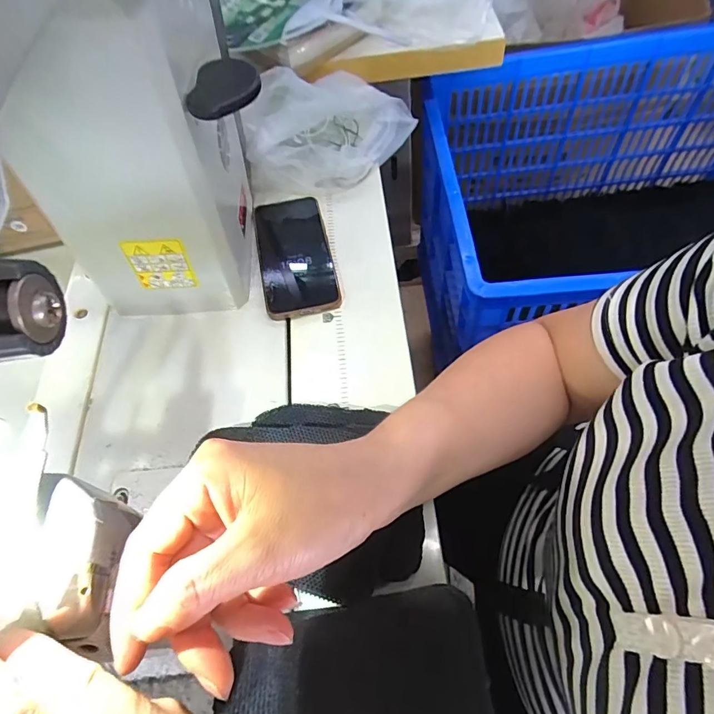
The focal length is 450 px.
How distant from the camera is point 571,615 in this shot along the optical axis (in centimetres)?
23.0

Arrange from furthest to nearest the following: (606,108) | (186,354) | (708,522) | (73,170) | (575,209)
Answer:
(575,209)
(606,108)
(186,354)
(73,170)
(708,522)

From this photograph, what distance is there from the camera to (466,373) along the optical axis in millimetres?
292

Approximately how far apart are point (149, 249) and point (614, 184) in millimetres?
945

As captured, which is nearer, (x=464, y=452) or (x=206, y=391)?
(x=464, y=452)

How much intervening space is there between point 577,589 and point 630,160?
93.6 cm

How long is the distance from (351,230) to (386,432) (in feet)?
1.10

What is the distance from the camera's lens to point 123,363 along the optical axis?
421mm

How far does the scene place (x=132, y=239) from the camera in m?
0.36

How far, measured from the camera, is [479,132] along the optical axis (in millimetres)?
1122

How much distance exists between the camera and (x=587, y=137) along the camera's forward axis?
843 mm

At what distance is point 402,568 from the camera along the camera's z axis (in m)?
0.31

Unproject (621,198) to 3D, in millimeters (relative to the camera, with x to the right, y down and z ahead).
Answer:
(568, -340, 958)

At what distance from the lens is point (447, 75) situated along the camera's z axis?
0.65 m

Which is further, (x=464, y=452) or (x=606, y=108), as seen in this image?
(x=606, y=108)

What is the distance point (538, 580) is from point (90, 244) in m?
0.45

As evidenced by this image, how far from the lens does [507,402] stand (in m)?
0.28

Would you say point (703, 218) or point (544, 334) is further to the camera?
point (703, 218)

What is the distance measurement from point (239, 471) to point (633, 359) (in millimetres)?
223

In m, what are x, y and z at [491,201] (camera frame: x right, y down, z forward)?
(0.278, -0.322, 0.923)

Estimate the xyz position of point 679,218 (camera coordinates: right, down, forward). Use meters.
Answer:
(0.625, -0.267, 0.865)

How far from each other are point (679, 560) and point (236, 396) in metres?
0.33

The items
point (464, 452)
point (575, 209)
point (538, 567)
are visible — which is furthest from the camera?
point (575, 209)
